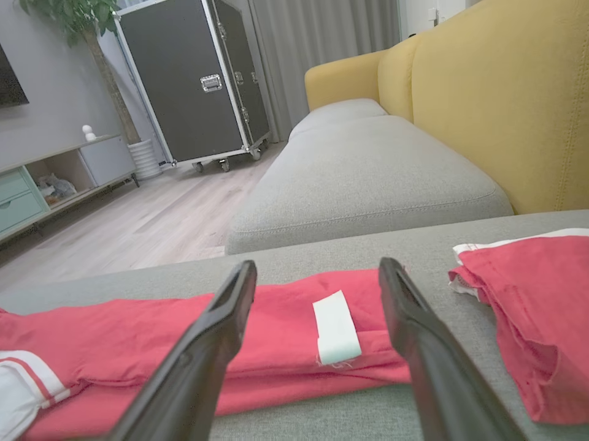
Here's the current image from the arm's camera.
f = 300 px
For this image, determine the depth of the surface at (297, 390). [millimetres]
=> 180 millimetres
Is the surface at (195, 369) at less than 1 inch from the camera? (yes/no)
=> No
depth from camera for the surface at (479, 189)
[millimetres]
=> 528 millimetres
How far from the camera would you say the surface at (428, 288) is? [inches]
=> 10.0 inches
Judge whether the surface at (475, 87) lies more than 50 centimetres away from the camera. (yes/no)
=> Yes
